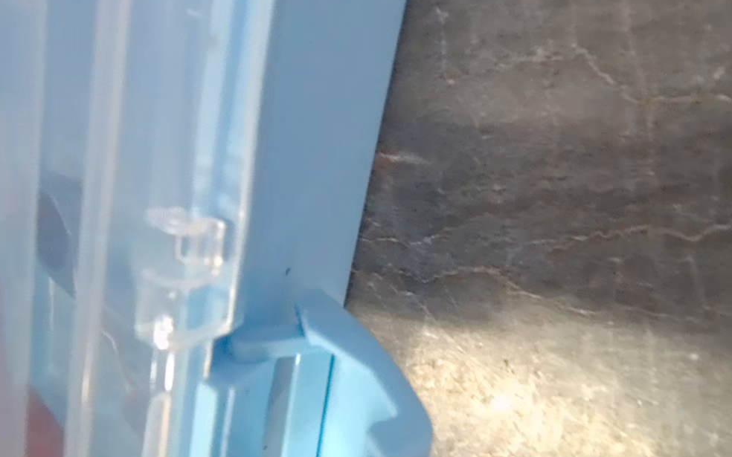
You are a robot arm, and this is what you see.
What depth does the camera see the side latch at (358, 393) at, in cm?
9.1 centimeters.
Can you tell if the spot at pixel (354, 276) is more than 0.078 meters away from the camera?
Yes.
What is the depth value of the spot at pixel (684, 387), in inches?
4.8 inches.
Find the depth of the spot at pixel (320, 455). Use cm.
10.2 centimeters.
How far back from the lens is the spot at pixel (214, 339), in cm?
8.8 centimeters.
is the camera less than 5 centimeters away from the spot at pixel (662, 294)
No.
